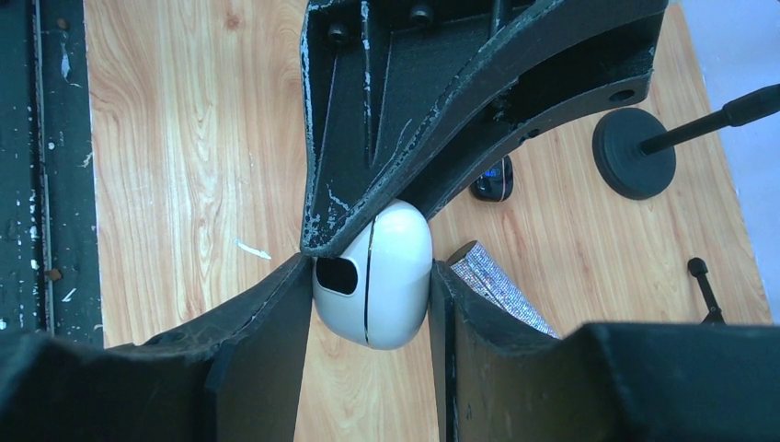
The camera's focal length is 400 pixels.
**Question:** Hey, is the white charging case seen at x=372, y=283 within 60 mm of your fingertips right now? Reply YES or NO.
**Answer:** YES

